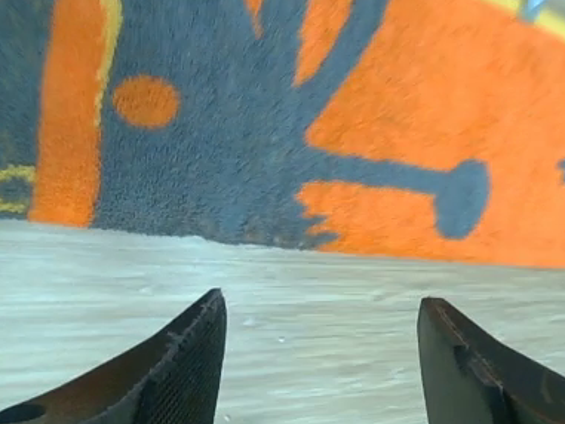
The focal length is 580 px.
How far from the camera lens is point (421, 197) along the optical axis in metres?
0.262

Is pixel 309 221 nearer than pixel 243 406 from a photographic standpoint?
Yes

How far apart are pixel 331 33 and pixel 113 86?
0.080m

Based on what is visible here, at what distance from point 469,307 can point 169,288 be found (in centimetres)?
17.2

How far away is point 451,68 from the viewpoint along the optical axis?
0.247 meters

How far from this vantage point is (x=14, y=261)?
0.645 ft

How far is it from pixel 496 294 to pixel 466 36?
0.493ft

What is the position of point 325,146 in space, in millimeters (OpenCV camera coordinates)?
(17, -26, 229)

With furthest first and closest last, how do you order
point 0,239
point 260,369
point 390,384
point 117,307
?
point 390,384 → point 260,369 → point 117,307 → point 0,239

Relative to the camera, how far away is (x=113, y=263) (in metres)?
0.212

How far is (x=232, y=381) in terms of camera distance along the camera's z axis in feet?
0.834

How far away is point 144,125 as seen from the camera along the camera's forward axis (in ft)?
0.630

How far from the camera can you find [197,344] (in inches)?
4.50

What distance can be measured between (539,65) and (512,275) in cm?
11.9

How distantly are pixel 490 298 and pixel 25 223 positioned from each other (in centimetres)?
24.0

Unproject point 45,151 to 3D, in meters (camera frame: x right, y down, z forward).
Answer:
(-0.070, -0.018, 0.180)

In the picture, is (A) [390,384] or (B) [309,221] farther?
(A) [390,384]

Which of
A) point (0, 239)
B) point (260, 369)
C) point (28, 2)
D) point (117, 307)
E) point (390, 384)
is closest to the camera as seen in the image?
point (28, 2)

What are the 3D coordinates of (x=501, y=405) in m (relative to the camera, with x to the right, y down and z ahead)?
(0.030, 0.026, 0.076)

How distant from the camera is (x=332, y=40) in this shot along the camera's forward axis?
0.216m

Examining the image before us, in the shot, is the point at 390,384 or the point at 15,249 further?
the point at 390,384

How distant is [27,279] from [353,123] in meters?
0.130

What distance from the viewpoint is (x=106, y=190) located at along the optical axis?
0.624ft
